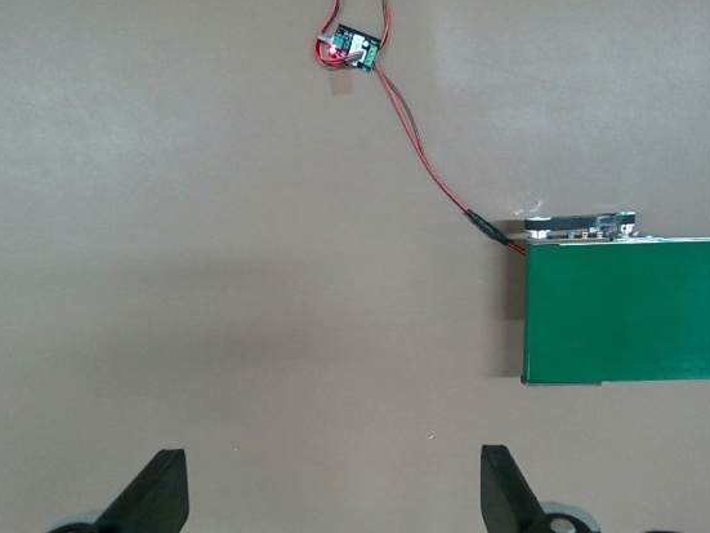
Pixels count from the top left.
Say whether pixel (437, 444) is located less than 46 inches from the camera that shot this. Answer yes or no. Yes.
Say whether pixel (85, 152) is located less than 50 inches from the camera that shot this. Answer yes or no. Yes.
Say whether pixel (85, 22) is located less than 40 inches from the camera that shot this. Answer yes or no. Yes.
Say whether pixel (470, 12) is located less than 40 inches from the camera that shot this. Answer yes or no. Yes.
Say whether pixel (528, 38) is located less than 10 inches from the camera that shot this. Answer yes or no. No.
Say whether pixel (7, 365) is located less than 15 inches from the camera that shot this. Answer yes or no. No.
